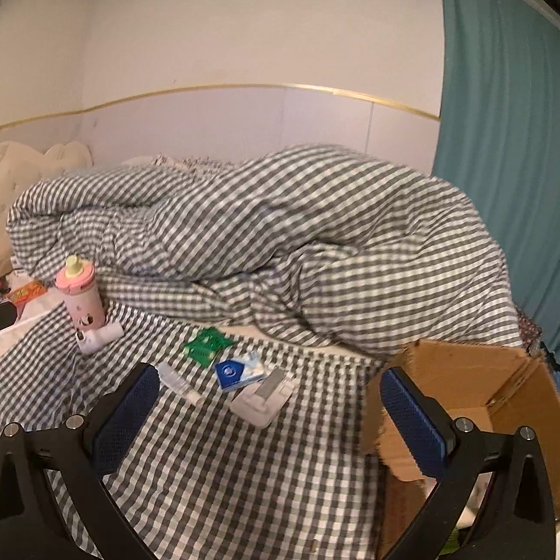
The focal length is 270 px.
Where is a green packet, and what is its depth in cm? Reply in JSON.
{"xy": [206, 343], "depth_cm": 45.3}
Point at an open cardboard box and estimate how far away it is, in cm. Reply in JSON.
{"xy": [482, 414], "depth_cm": 31.6}
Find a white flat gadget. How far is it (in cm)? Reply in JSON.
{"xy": [265, 399], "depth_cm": 36.6}
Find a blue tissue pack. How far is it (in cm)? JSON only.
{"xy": [239, 371], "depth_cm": 39.2}
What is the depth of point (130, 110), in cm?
110.7
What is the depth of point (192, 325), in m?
0.500
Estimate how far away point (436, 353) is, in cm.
29.1
